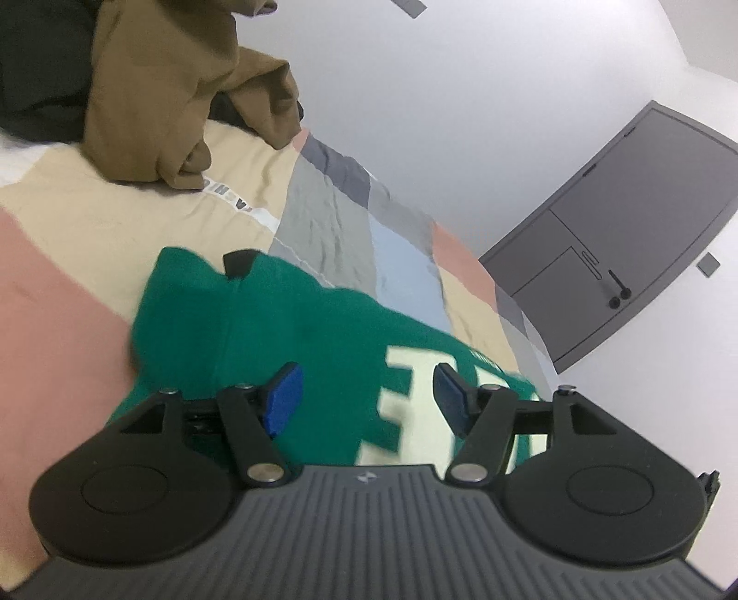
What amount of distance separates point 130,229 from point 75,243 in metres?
0.055

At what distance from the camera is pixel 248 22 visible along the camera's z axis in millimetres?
1115

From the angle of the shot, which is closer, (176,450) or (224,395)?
(176,450)

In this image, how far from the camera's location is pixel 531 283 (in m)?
1.717

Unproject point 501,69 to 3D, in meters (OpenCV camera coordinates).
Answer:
(0.659, -1.102, 1.350)

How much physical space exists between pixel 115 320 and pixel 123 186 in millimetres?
143

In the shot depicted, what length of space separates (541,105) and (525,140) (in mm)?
227

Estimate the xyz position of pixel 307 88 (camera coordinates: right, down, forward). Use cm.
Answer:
(-27.6, -93.9, 137.6)

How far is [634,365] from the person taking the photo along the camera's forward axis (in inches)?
42.01

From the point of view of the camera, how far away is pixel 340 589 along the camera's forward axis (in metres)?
0.034

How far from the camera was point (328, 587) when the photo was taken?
0.034m

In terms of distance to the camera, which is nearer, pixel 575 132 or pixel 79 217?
pixel 79 217

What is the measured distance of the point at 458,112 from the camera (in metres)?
1.507

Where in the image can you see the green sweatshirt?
(295, 333)

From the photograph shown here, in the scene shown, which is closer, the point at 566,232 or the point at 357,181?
the point at 357,181

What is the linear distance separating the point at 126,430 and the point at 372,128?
1.693 metres

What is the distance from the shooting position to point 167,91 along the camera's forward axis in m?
0.259

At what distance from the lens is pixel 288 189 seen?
47.1 centimetres
